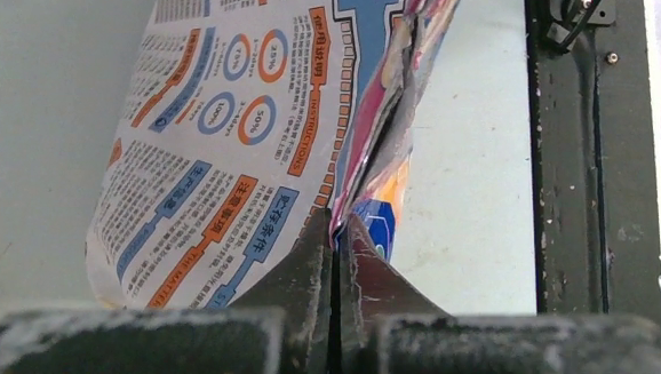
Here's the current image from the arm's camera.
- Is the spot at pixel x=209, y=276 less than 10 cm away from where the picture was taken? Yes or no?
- No
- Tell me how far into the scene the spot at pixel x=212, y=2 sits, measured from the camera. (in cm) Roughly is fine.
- 26 cm
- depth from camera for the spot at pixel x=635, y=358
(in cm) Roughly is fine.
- 3 cm
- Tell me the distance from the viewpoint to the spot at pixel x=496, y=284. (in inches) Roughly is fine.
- 17 in
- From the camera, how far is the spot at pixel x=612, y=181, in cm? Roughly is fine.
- 44 cm
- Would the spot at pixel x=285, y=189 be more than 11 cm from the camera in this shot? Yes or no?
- Yes
